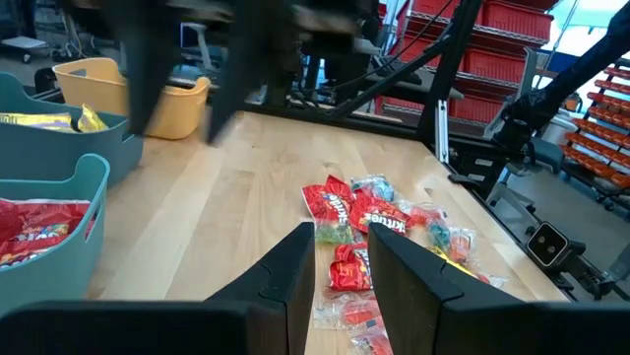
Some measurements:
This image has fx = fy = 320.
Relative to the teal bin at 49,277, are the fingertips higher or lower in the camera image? Higher.
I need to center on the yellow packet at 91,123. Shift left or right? Left.
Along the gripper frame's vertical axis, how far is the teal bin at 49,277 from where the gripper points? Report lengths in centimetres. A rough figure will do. Down: 6 cm.
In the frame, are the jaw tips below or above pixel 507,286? Above.
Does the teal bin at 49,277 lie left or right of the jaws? Left.
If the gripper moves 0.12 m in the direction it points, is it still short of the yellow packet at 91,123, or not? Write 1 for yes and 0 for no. 1
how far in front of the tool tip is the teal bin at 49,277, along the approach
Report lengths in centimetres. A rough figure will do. 6 cm.
